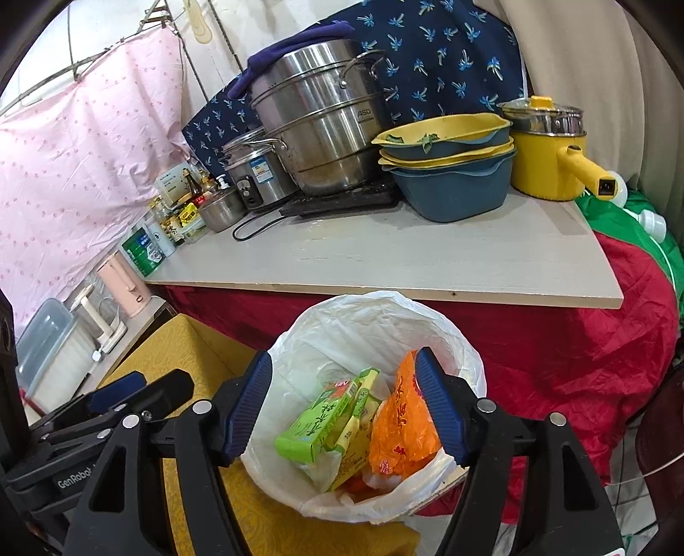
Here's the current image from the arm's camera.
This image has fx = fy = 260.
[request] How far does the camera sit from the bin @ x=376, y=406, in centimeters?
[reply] 30.8 cm
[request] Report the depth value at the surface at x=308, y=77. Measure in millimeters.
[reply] 358 mm
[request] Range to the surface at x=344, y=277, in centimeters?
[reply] 36.6 cm
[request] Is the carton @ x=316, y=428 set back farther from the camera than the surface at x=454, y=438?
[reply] Yes
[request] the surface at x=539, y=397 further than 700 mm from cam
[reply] No
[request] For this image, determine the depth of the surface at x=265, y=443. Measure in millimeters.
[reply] 251 mm
